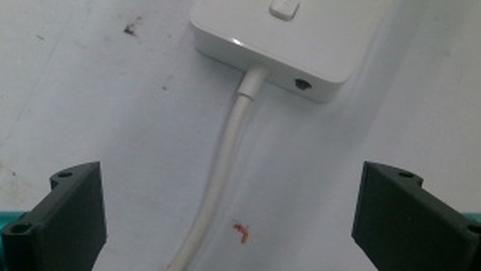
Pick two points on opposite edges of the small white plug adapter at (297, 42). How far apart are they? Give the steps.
Actual span ≈ 8.5 cm
Endpoints: (196, 42), (368, 42)
Span in pixels = 368 − 196 = 172 px
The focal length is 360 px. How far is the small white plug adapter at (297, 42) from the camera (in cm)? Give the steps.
Depth = focal length × actual span ÷ span in pixels = 360 × 8.5 ÷ 172 = 17.8 cm
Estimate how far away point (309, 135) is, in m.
0.193
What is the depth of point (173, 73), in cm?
20.7
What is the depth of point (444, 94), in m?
0.187
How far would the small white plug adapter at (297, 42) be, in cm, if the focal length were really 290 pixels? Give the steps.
Depth = focal length × actual span ÷ span in pixels = 290 × 8.5 ÷ 172 = 14.3 cm
